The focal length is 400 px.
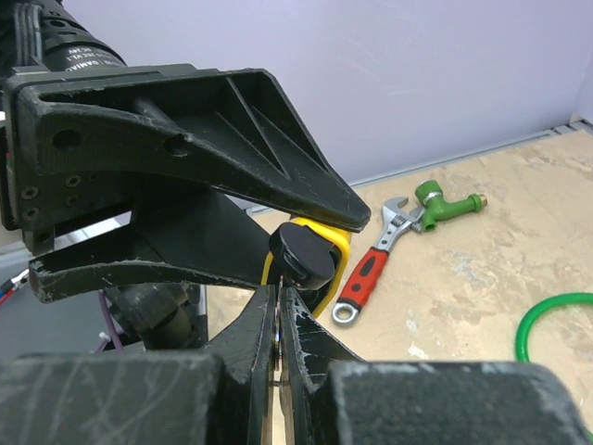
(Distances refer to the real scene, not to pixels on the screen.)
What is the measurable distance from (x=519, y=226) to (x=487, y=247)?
6.3 cm

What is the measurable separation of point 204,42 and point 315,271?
1.847 ft

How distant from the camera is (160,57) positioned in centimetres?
58.5

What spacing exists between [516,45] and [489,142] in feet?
0.59

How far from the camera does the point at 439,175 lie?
704mm

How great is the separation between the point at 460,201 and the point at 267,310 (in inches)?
22.28

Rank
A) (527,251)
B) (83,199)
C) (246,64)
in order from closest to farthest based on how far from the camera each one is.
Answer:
(83,199) < (527,251) < (246,64)

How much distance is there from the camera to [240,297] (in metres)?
0.58

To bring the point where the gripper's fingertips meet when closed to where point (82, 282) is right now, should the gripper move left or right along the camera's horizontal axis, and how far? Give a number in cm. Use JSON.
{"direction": "left", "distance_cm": 8.1}

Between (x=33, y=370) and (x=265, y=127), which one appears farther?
(x=265, y=127)

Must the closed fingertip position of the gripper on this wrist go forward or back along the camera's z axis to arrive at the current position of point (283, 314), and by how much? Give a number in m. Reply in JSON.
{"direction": "back", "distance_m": 0.035}

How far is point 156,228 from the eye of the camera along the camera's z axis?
18.1cm

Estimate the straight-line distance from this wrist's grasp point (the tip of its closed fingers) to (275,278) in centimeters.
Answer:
1.4

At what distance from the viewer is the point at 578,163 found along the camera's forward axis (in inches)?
26.36

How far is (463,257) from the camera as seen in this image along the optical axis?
22.14 inches

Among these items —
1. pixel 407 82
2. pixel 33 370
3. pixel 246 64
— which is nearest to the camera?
pixel 33 370

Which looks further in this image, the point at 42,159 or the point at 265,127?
the point at 265,127

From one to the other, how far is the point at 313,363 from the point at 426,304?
475mm

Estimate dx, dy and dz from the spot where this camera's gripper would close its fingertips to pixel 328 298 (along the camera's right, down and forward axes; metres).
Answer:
(0.019, 0.002, 0.014)

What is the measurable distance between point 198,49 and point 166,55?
0.05 m

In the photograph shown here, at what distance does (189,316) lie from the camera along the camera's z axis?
1.738ft

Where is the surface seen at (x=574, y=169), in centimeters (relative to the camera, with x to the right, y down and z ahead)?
(44.9, -8.6, 66.1)

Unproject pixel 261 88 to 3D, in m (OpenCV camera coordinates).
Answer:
(-0.015, -0.058, 0.174)

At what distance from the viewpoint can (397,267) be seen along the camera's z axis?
1.867 ft

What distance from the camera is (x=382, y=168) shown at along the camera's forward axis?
790 millimetres

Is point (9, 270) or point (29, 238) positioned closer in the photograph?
point (29, 238)

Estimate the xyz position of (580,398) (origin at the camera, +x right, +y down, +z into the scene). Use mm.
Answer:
(285, 176, 406)
